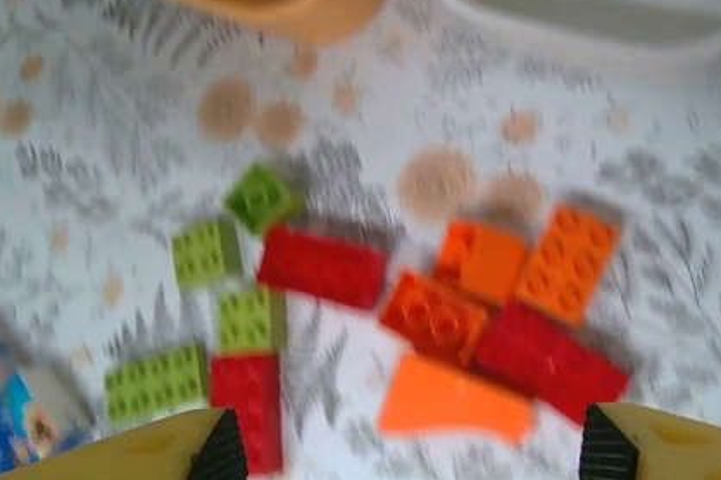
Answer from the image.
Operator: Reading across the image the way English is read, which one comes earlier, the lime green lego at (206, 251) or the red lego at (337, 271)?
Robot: the lime green lego
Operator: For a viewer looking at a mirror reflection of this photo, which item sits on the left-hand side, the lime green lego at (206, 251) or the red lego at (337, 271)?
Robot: the red lego
